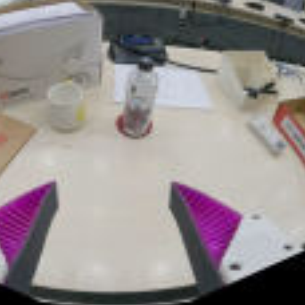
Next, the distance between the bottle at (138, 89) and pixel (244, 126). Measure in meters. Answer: about 0.373 meters
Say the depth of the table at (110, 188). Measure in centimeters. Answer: about 46.6 centimeters
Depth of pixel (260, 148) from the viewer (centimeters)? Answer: about 61.2 centimeters
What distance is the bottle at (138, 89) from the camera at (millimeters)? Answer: about 448 millimeters
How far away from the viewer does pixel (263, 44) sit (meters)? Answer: about 2.634 meters
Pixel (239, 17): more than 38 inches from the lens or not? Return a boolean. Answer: true
